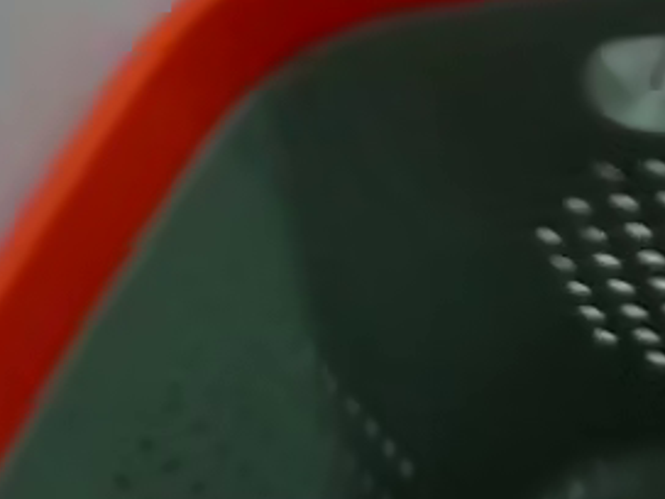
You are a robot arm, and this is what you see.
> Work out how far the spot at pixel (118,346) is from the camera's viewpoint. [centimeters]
Around 30.2 cm
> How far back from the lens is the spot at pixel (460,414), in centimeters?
Around 38.6 cm
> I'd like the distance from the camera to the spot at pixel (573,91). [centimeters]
Around 31.1 cm
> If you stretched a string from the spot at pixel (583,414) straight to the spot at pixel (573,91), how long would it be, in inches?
Around 4.5 in
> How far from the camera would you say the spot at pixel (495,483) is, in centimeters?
Around 40.3 cm
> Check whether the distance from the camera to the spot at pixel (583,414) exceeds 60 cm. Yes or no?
No
